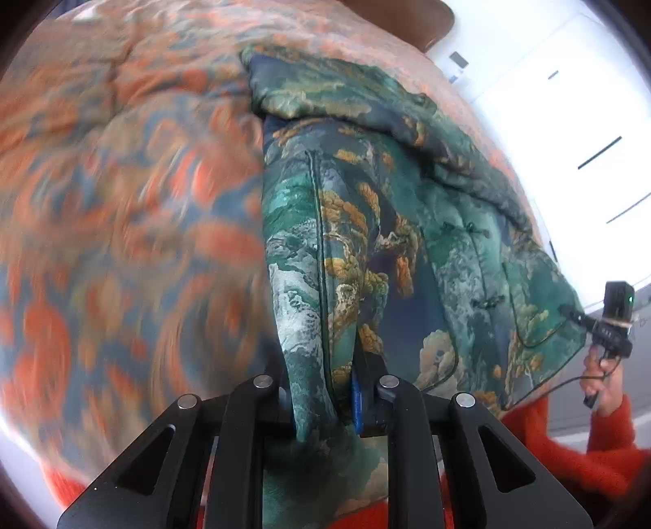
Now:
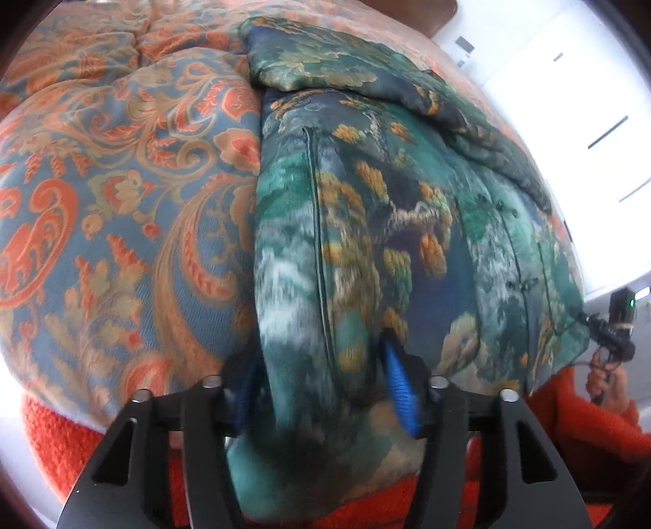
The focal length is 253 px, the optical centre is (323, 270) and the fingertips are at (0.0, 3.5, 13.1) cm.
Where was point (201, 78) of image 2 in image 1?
[173, 142]
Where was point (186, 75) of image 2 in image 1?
[156, 138]
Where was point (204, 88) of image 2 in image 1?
[177, 154]
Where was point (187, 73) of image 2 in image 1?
[157, 135]
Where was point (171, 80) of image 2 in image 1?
[142, 144]
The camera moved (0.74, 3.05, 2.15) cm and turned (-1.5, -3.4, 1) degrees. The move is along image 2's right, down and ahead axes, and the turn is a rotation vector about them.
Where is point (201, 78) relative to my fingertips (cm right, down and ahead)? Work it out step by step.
In image 1: (173, 142)
Lens distortion: too large to triangulate
Depth: about 14.7 cm
Right of the camera: about -10.3 cm
Down from the camera: about -16.1 cm
Offset = (right, down, depth) - fingertips = (-10.3, -16.1, 14.7) - (0.0, 3.5, 13.1) = (-10.3, -19.6, 1.6) cm
Between the fingers? no
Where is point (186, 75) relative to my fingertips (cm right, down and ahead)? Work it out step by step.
In image 1: (156, 138)
Lens distortion: too large to triangulate
Depth: about 14.6 cm
Right of the camera: about -12.0 cm
Down from the camera: about -17.0 cm
Offset = (right, down, depth) - fingertips = (-12.0, -17.0, 14.6) - (0.0, 3.5, 13.1) = (-12.0, -20.5, 1.5) cm
Between the fingers? no
